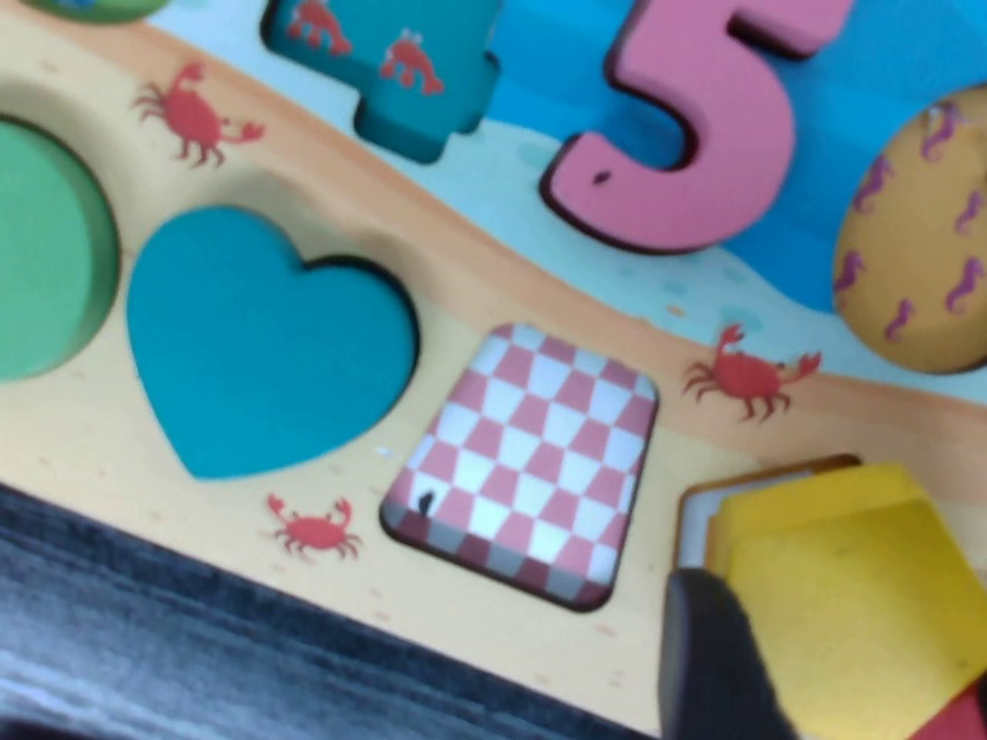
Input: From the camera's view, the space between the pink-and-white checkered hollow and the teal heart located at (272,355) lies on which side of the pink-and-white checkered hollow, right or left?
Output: left
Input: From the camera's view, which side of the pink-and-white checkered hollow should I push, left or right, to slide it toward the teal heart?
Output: right
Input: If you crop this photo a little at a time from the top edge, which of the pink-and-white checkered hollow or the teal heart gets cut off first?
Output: the teal heart
